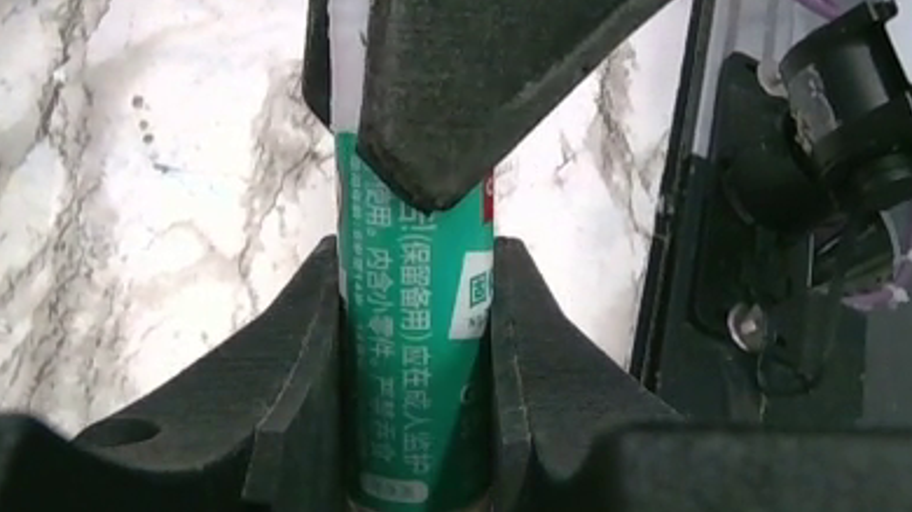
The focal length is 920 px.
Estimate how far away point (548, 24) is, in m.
0.10
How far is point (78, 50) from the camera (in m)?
0.44
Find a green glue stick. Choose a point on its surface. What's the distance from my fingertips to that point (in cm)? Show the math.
Where the fingertips would meet: at (427, 261), depth ≈ 14.9 cm
Green glue stick: at (417, 272), depth ≈ 10.9 cm
Forward = object depth − fingertip depth = 10.9 − 14.9 = -4.0 cm
Right of the fingertips ≈ 0.1 cm
Down from the fingertips ≈ -0.4 cm
Straight-line distance = √(forward² + right² + down²) = √((-4.0)² + 0.1² + (-0.4)²) = 4.0 cm
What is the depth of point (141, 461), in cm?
6.4
